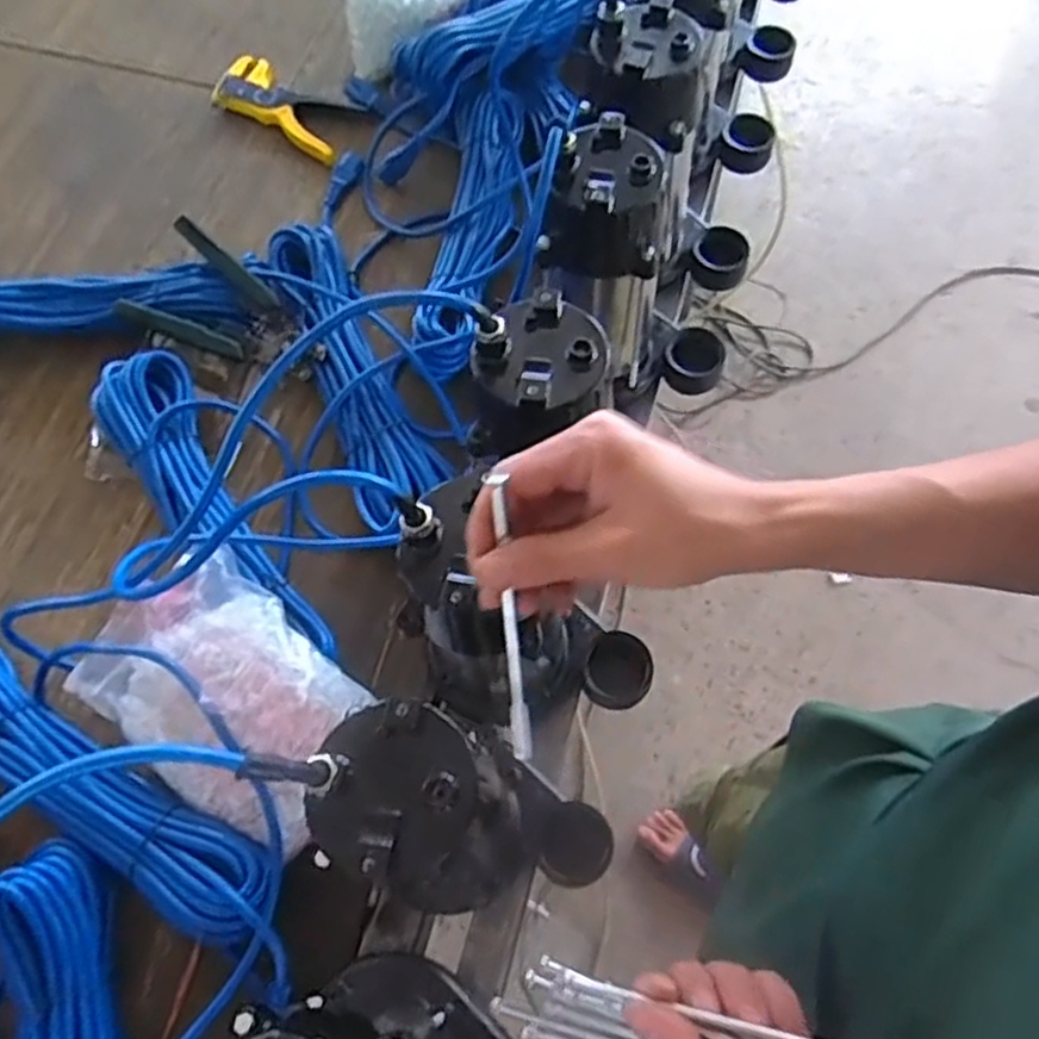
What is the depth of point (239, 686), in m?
0.563
